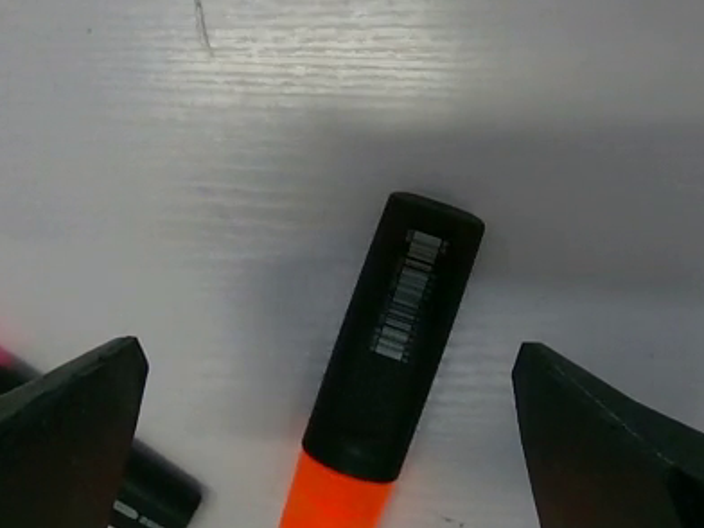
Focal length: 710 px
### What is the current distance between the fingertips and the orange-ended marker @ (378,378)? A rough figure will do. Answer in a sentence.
The straight-line distance between the gripper tips and the orange-ended marker @ (378,378) is 3 cm.

